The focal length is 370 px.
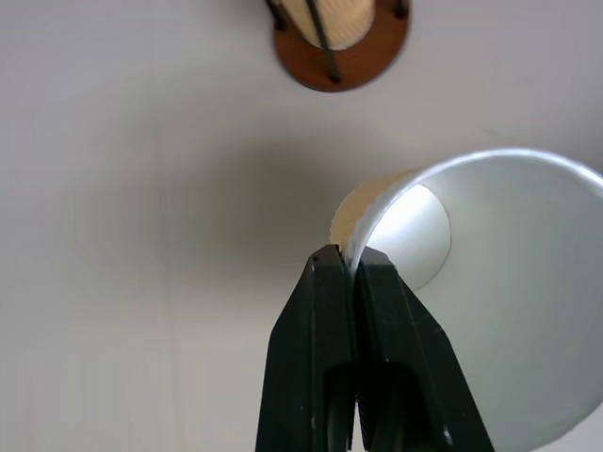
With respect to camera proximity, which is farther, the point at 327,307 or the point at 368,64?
the point at 368,64

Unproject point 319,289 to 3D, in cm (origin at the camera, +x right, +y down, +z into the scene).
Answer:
(0.3, 1.2, 7.0)

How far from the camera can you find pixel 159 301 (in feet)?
1.091

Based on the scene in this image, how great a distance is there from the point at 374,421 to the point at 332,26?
0.252 m

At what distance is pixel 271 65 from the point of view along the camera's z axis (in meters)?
0.307

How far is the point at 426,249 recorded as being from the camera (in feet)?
0.506

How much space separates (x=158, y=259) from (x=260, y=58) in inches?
7.73

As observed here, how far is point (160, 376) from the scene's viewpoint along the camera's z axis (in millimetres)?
332

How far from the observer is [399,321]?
64mm

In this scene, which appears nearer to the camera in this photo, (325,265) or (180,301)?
(325,265)

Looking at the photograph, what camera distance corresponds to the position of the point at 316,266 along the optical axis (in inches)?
2.99

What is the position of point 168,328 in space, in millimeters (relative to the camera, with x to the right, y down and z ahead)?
(-120, 90, 330)

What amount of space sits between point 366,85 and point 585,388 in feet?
0.824

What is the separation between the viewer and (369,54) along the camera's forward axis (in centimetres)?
28.1

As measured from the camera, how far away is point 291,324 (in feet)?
0.215

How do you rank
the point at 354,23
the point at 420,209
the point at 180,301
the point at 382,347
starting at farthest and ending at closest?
the point at 180,301 > the point at 354,23 > the point at 420,209 > the point at 382,347

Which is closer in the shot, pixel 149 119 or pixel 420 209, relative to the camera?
pixel 420 209

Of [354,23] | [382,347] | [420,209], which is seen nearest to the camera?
[382,347]

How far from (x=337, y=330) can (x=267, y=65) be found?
0.957ft

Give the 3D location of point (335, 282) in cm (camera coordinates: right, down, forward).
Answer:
(0.6, 1.1, 7.2)

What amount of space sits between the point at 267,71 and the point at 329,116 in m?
0.067

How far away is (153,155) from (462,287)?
291 millimetres

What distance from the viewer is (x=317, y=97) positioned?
0.297 meters
